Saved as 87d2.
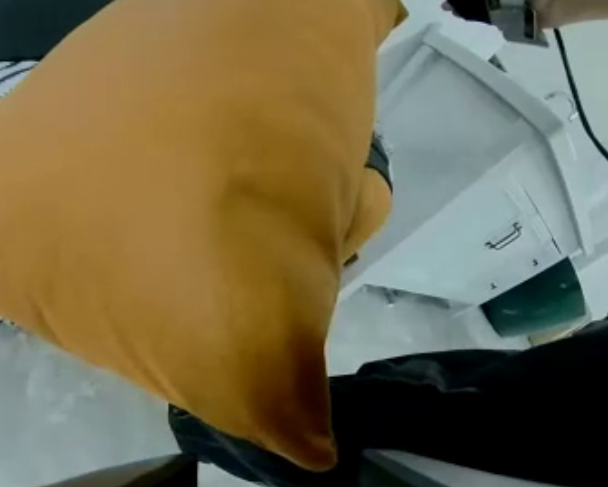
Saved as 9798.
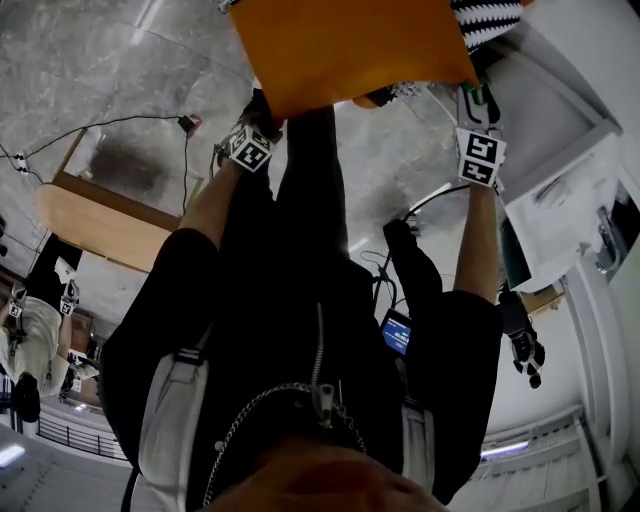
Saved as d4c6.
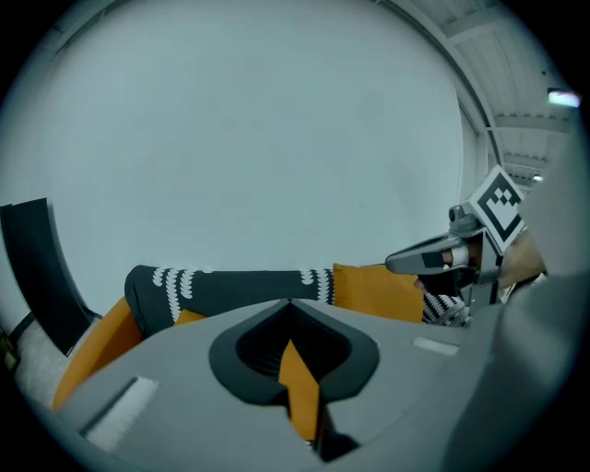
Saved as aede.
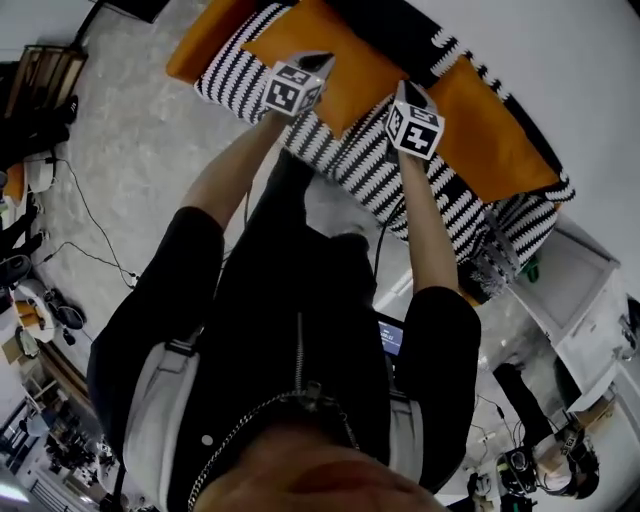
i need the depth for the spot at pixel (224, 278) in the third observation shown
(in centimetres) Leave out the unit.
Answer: 50.8
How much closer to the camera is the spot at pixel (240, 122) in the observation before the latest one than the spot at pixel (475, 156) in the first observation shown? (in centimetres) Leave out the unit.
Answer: 17.8
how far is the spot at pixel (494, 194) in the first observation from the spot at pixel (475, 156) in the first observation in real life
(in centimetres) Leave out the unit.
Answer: 10.8
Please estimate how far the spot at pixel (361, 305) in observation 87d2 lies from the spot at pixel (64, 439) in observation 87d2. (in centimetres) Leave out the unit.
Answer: 105.3
